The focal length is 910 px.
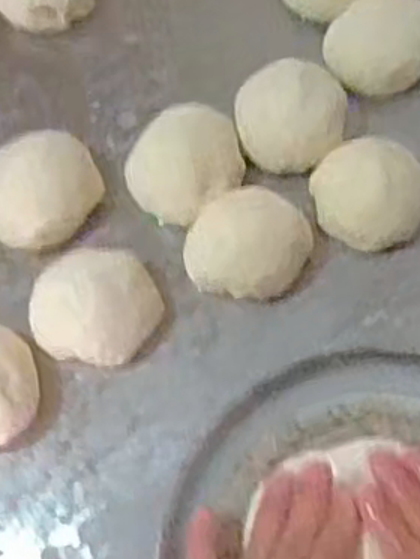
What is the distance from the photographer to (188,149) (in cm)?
57.1

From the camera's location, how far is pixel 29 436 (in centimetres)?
52.8

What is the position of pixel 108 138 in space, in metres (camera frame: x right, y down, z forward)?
(-0.066, -0.091, 0.621)

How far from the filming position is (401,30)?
23.79 inches

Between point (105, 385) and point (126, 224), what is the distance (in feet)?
0.358

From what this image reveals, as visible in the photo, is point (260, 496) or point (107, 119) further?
point (107, 119)

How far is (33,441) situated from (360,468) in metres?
0.189

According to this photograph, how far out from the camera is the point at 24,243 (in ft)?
1.900

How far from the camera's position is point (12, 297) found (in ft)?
1.898

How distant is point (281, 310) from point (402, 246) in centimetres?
8.5

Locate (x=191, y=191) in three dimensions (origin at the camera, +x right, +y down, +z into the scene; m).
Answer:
(-0.011, -0.053, 0.566)

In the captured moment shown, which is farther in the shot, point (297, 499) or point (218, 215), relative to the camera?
point (218, 215)

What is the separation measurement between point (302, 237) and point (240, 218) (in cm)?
4.0

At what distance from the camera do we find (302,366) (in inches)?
20.61

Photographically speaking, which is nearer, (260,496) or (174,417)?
(260,496)

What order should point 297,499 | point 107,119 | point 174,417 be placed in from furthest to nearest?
point 107,119 > point 174,417 > point 297,499

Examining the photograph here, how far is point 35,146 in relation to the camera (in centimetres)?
58.1

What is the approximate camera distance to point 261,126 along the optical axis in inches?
23.09

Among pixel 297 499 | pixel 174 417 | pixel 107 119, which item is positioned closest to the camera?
pixel 297 499

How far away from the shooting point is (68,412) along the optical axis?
21.14 inches

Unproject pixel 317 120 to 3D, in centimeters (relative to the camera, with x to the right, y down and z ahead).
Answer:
(6.6, -9.7, 57.4)

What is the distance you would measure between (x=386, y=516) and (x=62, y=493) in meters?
0.184

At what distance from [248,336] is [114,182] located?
0.446ft
